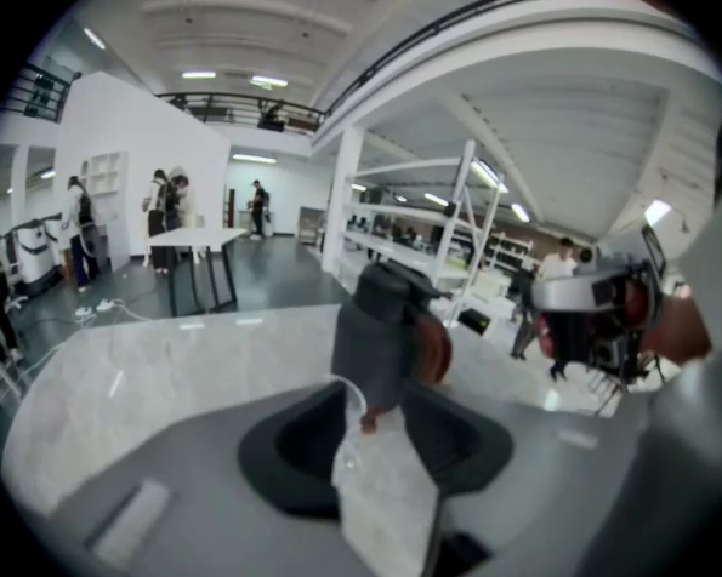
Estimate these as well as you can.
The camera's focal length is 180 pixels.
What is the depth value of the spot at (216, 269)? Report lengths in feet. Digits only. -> 8
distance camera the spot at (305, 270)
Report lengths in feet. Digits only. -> 10
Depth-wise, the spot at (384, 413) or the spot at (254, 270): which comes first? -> spot at (384, 413)
